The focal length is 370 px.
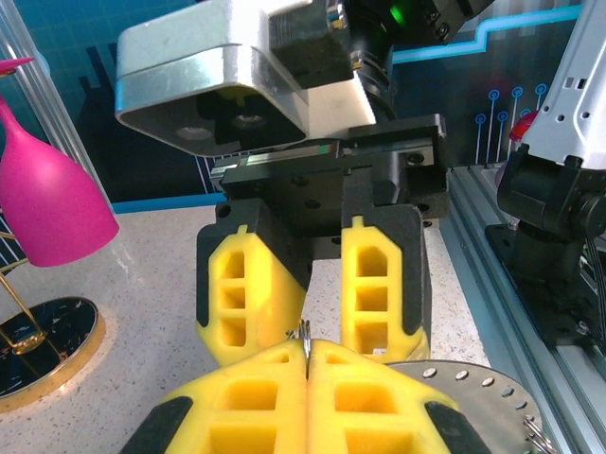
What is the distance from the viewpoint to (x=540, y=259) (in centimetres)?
38.5

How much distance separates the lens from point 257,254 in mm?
131

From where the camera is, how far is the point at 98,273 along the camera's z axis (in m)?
0.57

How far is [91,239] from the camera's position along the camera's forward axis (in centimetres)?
34.1

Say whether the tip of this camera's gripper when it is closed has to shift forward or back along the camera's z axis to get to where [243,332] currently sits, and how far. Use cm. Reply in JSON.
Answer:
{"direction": "forward", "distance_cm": 4.0}

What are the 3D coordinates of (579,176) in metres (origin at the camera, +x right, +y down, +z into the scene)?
(0.238, -0.043, 0.313)

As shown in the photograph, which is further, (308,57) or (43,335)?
(43,335)

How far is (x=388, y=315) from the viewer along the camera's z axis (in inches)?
4.33

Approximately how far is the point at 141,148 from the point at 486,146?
663mm

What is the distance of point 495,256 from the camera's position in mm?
465

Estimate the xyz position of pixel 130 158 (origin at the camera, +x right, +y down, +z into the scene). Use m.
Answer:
(-0.357, -0.141, 0.759)

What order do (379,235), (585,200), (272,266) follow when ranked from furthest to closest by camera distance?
(585,200)
(272,266)
(379,235)

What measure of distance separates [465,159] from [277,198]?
2.056 ft

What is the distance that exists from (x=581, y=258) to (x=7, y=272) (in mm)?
829

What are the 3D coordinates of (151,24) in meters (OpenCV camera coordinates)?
(-0.036, -0.048, 0.086)

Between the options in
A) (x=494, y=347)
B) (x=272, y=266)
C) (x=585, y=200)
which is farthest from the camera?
(x=494, y=347)

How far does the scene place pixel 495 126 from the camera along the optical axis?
640 millimetres

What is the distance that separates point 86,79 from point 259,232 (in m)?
0.72

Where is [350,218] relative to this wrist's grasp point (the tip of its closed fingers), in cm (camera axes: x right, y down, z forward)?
(1.4, -3.7, 2.7)

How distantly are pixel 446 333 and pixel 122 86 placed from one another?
37.3 cm

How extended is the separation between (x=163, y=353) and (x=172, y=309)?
7.0cm

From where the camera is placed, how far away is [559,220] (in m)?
0.33

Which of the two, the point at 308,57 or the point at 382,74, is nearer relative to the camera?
the point at 308,57

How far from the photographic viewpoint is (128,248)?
0.62 metres

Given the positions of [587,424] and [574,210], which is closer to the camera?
[587,424]

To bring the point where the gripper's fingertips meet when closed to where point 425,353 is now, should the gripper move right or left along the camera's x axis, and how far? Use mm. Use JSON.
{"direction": "right", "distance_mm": 36}

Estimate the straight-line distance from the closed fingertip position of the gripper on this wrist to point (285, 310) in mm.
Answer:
53
